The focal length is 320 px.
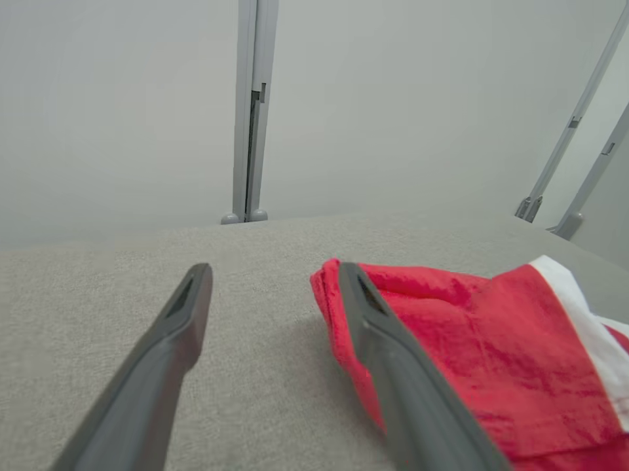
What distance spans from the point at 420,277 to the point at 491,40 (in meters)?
0.698

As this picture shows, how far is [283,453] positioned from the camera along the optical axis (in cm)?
16.6

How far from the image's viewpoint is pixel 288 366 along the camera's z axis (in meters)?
0.208

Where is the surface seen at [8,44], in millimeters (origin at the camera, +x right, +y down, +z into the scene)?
(-357, -225, 320)

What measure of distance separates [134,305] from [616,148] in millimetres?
1236

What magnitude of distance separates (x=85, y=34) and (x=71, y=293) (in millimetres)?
335

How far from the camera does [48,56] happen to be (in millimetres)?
346

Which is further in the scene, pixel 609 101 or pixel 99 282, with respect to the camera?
pixel 609 101

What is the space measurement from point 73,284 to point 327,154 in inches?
19.65

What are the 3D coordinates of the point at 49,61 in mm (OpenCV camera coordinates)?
(-326, -216, 349)

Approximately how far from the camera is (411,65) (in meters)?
0.619

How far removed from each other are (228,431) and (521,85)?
3.162 feet

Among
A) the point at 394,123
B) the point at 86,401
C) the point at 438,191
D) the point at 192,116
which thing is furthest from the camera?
the point at 438,191

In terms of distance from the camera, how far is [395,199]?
80.3 centimetres

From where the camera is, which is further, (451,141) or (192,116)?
(451,141)

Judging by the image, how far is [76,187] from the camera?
1.445 feet

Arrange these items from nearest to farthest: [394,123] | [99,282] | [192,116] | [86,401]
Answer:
[86,401] → [99,282] → [192,116] → [394,123]

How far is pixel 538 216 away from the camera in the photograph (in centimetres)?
109.1

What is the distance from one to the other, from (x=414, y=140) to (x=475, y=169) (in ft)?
0.864

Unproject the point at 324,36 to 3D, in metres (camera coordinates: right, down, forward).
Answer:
(0.017, -0.319, 0.505)

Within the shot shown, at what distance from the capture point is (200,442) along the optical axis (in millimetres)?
161

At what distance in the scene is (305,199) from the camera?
0.671 m

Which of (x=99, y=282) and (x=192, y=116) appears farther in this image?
(x=192, y=116)
